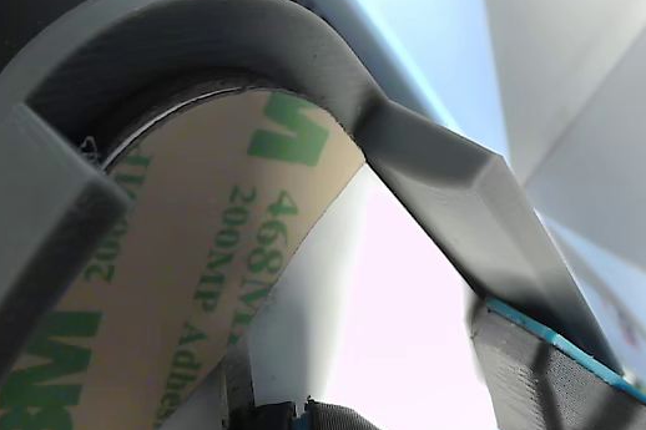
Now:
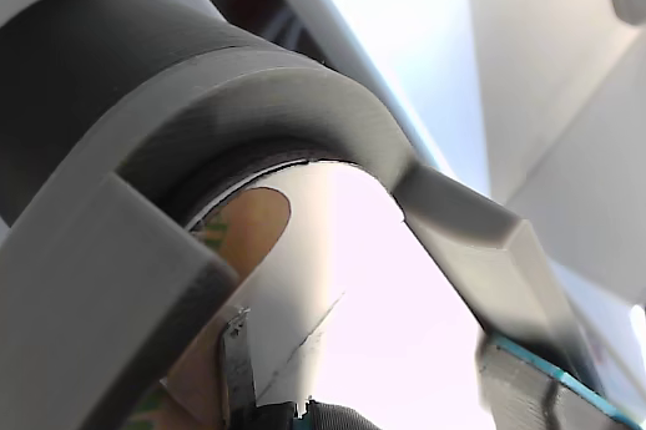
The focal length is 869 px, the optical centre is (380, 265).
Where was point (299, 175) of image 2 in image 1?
[234, 104]
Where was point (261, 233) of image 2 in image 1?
[192, 171]
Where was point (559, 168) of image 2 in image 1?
[582, 141]
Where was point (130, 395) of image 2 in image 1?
[13, 335]
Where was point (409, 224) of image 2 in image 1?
[374, 167]
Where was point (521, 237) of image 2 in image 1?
[494, 174]
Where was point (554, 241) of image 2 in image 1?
[578, 216]
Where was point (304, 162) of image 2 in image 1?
[240, 90]
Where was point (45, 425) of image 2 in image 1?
out of view
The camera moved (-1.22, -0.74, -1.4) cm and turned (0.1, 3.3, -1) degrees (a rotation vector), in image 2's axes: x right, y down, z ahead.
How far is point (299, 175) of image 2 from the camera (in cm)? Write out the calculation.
Match in image 1: (234, 104)
Lens distortion: small
Corrected for the turn = (234, 104) rotated by (-0.1, -3.3, 1) degrees = (185, 101)
Shift in x = 185 − 299 = -114 px
Pixels from centre = 185 − 380 = -195 px
Depth = (focal length × move right − pixels from centre × move ahead) ÷ shift = (869 × (-1.22) − (-195) × (-1.4)) ÷ (-114) = (-1060.18 − 273) ÷ (-114) = -1333.18 ÷ (-114) = 11.7 cm
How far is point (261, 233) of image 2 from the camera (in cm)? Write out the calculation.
Match in image 1: (192, 171)
Lens distortion: small
Corrected for the turn = (192, 171) rotated by (-0.1, -3.3, 1) degrees = (141, 167)
Shift in x = 141 − 261 = -120 px
Pixels from centre = 141 − 380 = -239 px
Depth = (focal length × move right − pixels from centre × move ahead) ÷ shift = (869 × (-1.22) − (-239) × (-1.4)) ÷ (-120) = (-1060.18 − 334.6) ÷ (-120) = -1394.78 ÷ (-120) = 11.6 cm
